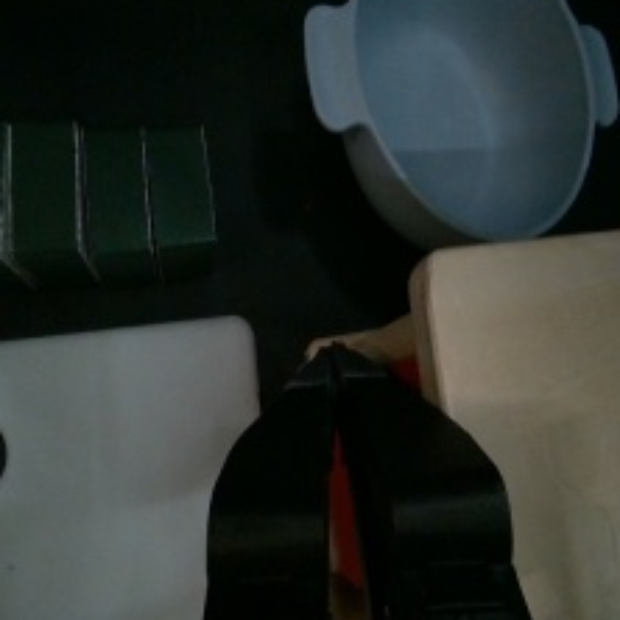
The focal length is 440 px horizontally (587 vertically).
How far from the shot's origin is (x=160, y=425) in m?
0.19

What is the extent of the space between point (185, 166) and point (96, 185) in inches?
1.36

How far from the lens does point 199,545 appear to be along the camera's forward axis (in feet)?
0.62

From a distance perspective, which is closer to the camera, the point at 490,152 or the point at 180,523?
the point at 180,523

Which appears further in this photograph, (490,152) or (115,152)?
(490,152)

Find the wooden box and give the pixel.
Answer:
[551,381]

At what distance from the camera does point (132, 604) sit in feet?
0.58

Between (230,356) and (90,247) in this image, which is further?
(230,356)

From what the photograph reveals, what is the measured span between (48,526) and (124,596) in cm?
3.8

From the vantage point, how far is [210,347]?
204 millimetres

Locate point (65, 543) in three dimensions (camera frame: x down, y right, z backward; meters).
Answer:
(0.072, -0.100, -0.176)

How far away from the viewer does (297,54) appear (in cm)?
25.6

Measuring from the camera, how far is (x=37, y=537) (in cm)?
17.4

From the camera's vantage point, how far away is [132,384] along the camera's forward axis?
193 mm

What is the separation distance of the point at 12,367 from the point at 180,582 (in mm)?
99

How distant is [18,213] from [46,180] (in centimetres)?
1.3

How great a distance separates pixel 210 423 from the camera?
0.20 meters

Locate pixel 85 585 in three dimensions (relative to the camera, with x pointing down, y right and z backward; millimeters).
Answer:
(84, -92, -175)

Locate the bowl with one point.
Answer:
(467, 101)
